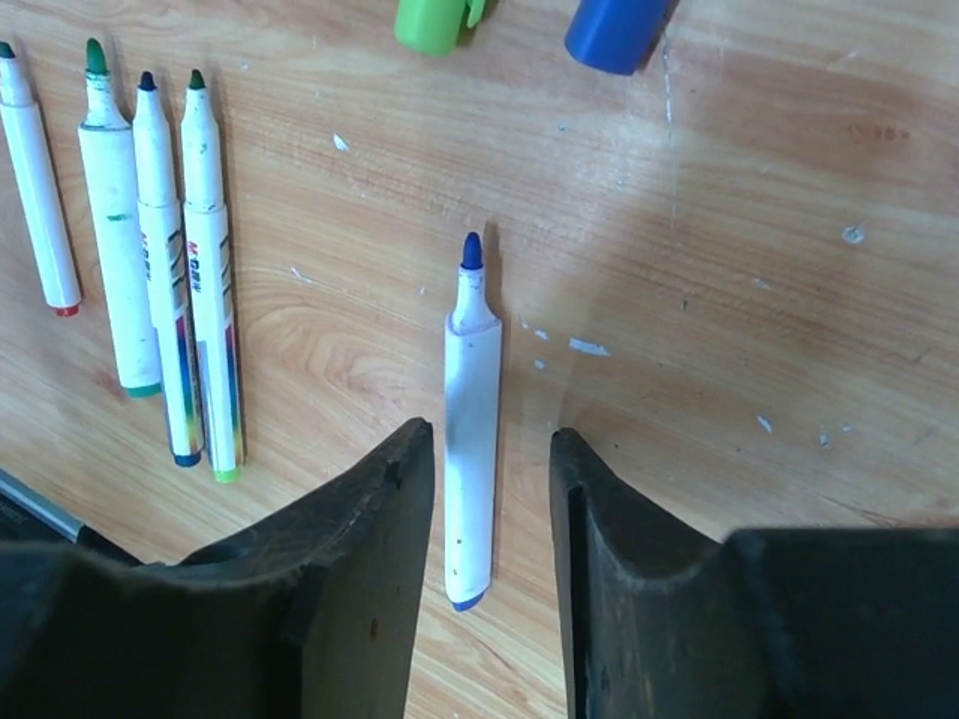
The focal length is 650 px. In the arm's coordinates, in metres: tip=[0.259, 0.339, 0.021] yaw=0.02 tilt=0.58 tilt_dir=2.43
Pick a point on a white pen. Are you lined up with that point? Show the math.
White pen: pixel (17, 105)
Where the gripper would land: (497, 426)
Error right in the image: about -0.148 m
Error up in the image: about 0.065 m
Image right, in the arm's axes = (cos(yaw), sin(yaw)) = (cos(0.02), sin(0.02)) = (1.000, 0.020)
Image up, in the arm's axes = (-sin(yaw), cos(yaw)) = (-0.020, 1.000)
Move = error right * image right + error up * image up = -0.148 * (1.000, 0.020) + 0.065 * (-0.020, 1.000) = (-0.149, 0.062) m
Target = tip + move = (0.259, 0.339) + (-0.149, 0.062) = (0.110, 0.401) m
Distance to move = sqrt((-0.149)^2 + 0.062^2) = 0.161 m
Lined up (within 0.02 m)? 0.161 >= 0.02, so no
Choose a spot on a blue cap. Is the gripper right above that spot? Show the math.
Blue cap: pixel (613, 30)
Where the gripper would land: (497, 426)
Error right in the image: about 0.025 m
Error up in the image: about 0.085 m
Image right, in the arm's axes = (cos(yaw), sin(yaw)) = (cos(0.02), sin(0.02)) = (1.000, 0.020)
Image up, in the arm's axes = (-sin(yaw), cos(yaw)) = (-0.020, 1.000)
Move = error right * image right + error up * image up = 0.025 * (1.000, 0.020) + 0.085 * (-0.020, 1.000) = (0.023, 0.086) m
Target = tip + move = (0.259, 0.339) + (0.023, 0.086) = (0.282, 0.425) m
Distance to move = sqrt(0.023^2 + 0.086^2) = 0.089 m
Lined up (within 0.02 m)? 0.089 >= 0.02, so no
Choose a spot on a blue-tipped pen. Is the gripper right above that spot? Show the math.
Blue-tipped pen: pixel (472, 255)
Where the gripper would land: (497, 426)
Error right in the image: about -0.004 m
Error up in the image: about 0.042 m
Image right, in the arm's axes = (cos(yaw), sin(yaw)) = (cos(0.02), sin(0.02)) = (1.000, 0.020)
Image up, in the arm's axes = (-sin(yaw), cos(yaw)) = (-0.020, 1.000)
Move = error right * image right + error up * image up = -0.004 * (1.000, 0.020) + 0.042 * (-0.020, 1.000) = (-0.005, 0.042) m
Target = tip + move = (0.259, 0.339) + (-0.005, 0.042) = (0.254, 0.381) m
Distance to move = sqrt((-0.005)^2 + 0.042^2) = 0.042 m
Lined up (within 0.02 m)? 0.042 >= 0.02, so no
